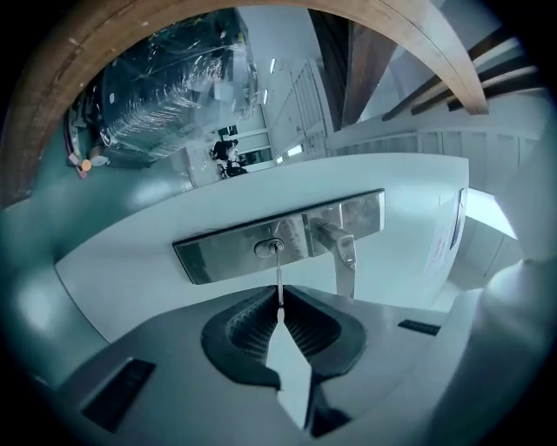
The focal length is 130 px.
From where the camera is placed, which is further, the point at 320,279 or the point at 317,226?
the point at 320,279

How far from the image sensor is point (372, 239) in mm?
214

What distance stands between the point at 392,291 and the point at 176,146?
138.2 cm

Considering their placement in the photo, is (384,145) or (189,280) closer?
(189,280)

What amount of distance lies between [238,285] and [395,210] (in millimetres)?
317

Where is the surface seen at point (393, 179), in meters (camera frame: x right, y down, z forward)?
(0.212, -0.079, 0.192)

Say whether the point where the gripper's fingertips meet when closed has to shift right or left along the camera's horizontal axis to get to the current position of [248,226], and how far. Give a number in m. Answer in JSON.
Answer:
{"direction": "left", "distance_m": 0.046}

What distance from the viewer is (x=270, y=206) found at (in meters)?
0.163

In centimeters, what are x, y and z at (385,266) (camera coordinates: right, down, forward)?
(24.1, 9.8, 24.1)

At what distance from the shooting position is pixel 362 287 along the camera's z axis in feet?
0.793

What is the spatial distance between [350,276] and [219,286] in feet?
0.596

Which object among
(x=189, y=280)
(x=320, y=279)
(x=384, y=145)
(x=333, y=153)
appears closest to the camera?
(x=189, y=280)

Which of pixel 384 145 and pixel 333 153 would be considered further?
pixel 333 153

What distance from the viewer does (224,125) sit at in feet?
2.447

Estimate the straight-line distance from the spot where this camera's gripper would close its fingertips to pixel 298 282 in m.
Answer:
0.107

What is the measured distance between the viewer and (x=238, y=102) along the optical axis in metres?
0.549

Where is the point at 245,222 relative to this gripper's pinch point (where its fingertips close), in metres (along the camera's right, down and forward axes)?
(-0.050, -0.054, 0.052)

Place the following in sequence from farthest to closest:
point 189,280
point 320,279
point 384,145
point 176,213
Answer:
point 384,145 > point 320,279 > point 189,280 > point 176,213

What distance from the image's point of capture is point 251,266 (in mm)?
171

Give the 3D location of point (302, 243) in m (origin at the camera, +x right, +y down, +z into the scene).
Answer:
(0.032, 0.028, 0.175)

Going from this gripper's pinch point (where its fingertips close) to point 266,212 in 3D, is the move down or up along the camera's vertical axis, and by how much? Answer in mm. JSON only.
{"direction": "up", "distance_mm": 66}

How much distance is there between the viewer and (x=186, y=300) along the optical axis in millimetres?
179

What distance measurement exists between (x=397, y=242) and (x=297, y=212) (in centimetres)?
25.2

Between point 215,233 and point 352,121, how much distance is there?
75.21 inches

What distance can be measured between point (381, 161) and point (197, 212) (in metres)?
0.293

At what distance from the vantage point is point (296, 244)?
174 millimetres

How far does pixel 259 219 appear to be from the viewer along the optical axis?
16.4cm
